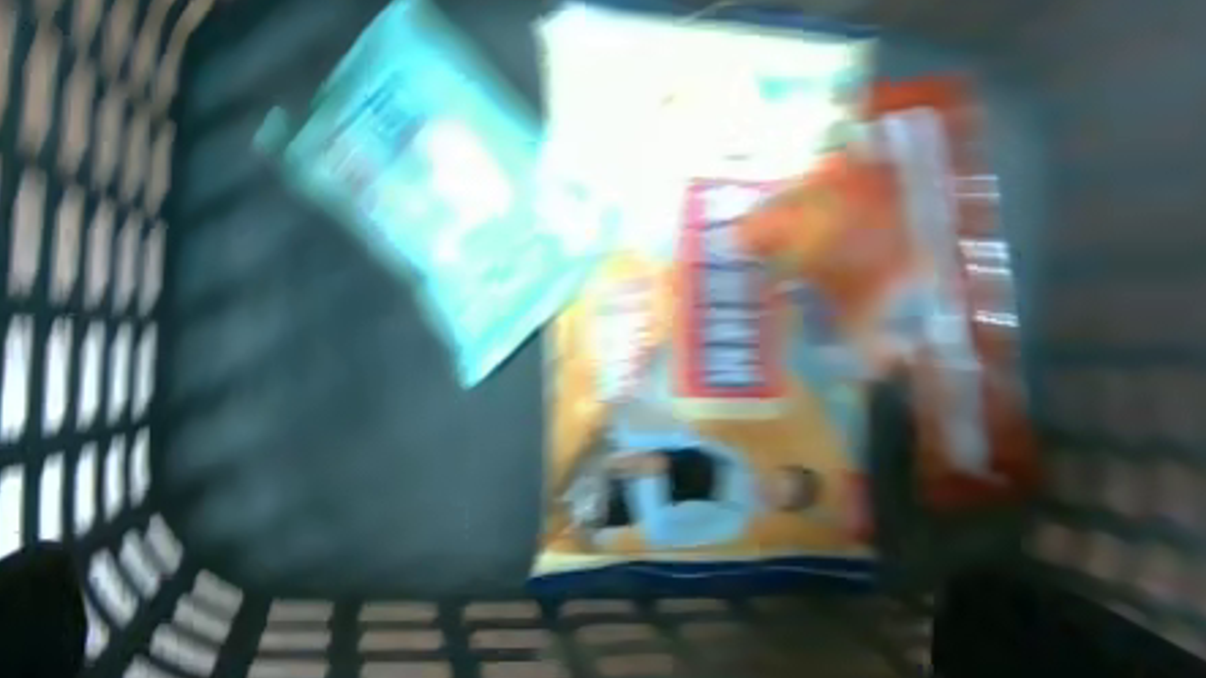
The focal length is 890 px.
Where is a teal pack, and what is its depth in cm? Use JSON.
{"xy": [409, 151], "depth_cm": 31.5}
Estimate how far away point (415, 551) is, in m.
0.328
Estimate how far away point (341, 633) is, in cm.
28.5
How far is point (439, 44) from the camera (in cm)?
32.4
